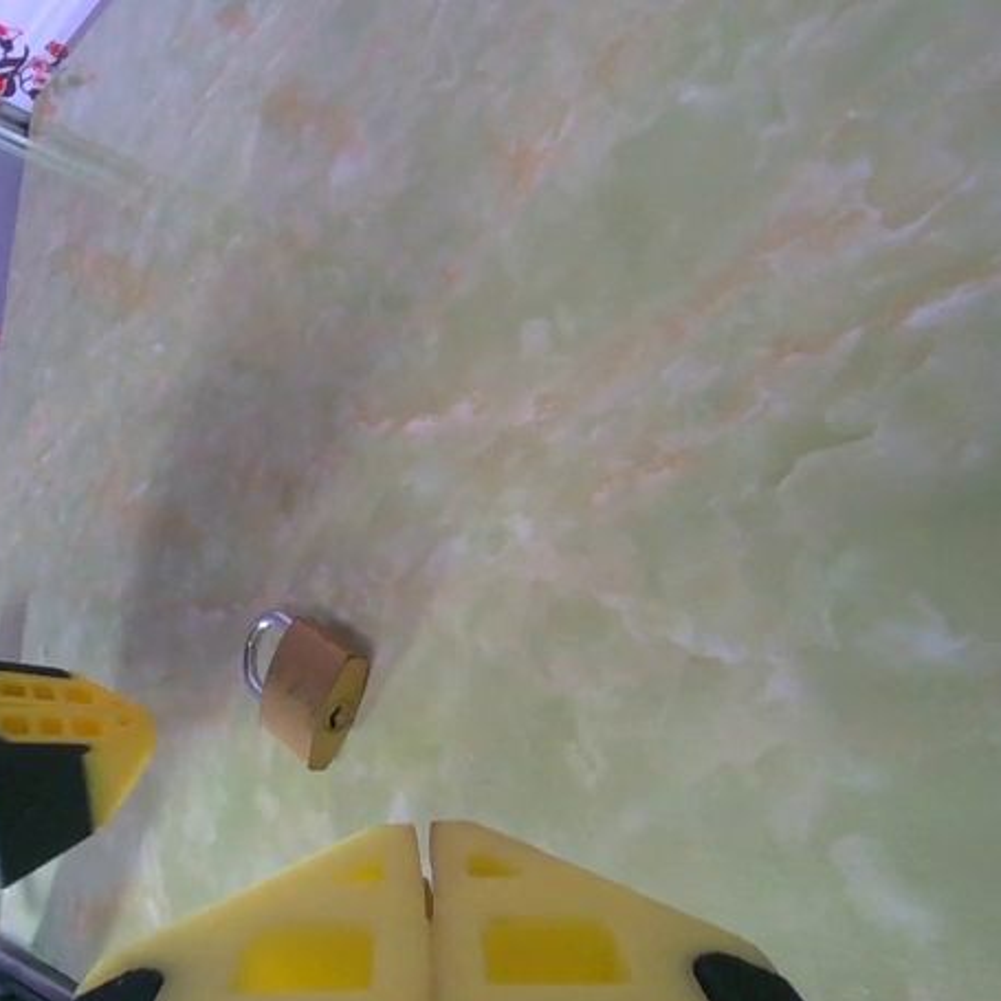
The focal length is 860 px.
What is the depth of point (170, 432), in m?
0.48
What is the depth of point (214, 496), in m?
0.43
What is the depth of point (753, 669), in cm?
22.2
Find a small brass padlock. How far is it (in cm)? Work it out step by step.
Position in the image: (317, 676)
Edges: (274, 733), (326, 628)
Apparent size = sqrt((326 - 274)^2 + (733 - 628)^2) = 117 px
Real size: about 4.7 cm
Distance from the camera = focal length * real size / apparent size = 860 * 4.7 / 117 = 34.5 cm
